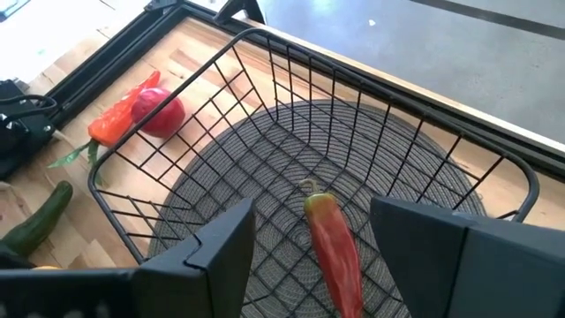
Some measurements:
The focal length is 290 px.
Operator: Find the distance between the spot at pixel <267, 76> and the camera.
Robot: 427 mm
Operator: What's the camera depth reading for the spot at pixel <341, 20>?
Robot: 1751 mm
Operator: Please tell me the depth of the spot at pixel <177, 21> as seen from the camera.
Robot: 543 mm
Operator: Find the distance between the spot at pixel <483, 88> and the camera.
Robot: 1369 mm
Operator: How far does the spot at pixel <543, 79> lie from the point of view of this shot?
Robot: 1336 mm
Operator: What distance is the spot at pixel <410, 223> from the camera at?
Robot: 79 mm
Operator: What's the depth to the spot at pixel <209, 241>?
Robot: 68 mm
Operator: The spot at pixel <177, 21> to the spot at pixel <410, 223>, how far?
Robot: 596 mm
